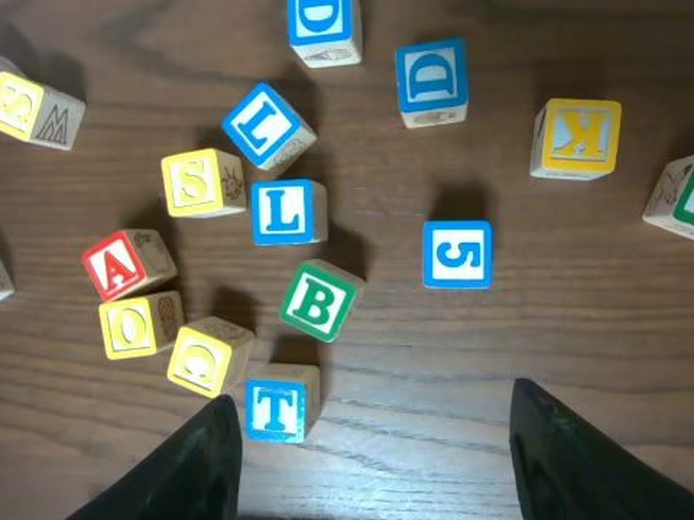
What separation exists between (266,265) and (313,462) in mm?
112

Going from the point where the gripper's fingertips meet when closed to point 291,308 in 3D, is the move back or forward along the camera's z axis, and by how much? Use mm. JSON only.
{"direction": "forward", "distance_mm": 131}

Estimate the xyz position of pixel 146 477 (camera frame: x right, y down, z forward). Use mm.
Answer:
(-28, 30, 66)

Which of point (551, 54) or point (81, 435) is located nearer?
point (551, 54)

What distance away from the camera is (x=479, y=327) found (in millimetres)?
238

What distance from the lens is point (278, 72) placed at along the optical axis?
0.253 meters

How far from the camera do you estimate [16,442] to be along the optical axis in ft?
0.984

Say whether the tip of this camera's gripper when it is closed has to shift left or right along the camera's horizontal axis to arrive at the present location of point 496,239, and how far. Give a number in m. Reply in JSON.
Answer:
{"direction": "right", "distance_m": 0.073}

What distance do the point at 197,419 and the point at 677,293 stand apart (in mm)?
229

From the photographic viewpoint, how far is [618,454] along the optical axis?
0.063 metres

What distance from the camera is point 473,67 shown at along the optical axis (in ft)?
0.761

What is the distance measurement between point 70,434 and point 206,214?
16.9 cm

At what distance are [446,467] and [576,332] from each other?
0.097 m

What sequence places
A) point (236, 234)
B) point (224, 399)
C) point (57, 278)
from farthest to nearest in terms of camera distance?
point (57, 278), point (236, 234), point (224, 399)

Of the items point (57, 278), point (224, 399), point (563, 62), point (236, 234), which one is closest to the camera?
point (224, 399)

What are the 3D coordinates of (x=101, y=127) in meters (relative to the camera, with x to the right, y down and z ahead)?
(-0.143, -0.077, 0.276)

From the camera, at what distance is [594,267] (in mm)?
225

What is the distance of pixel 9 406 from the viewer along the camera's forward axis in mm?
299

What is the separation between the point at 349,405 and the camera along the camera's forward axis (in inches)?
10.01

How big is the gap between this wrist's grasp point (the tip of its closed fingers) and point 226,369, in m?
0.154

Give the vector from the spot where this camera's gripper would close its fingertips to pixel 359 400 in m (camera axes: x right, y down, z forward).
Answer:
(0.004, 0.042, 0.158)

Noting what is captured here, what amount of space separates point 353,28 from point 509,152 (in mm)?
96

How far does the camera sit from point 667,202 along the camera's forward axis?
0.199 metres

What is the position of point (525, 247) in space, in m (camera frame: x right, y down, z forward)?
(0.089, -0.006, 0.231)

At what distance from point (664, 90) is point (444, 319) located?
0.497 ft

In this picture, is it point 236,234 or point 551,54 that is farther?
point 236,234

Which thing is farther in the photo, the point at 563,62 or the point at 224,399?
the point at 563,62
